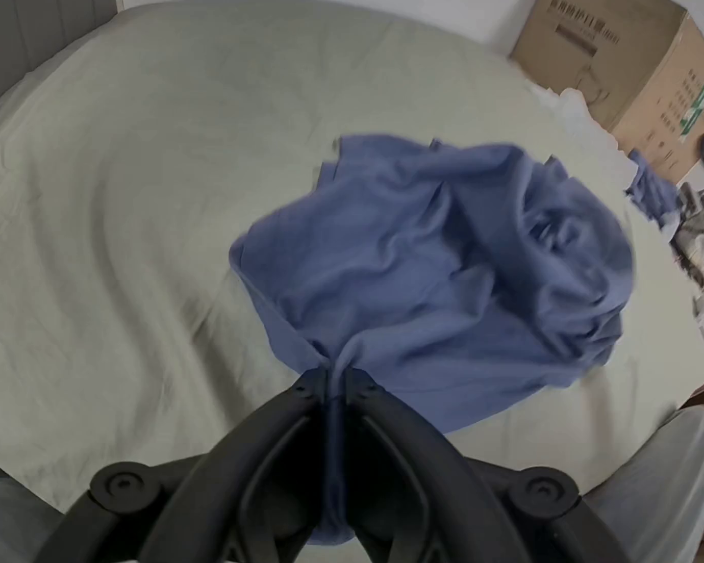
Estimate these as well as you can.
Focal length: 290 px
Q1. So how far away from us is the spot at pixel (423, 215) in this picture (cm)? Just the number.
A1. 23.3

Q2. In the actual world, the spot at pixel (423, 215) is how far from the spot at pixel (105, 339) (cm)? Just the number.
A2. 25.5

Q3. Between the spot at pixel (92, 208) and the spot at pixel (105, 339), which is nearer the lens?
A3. spot at pixel (105, 339)

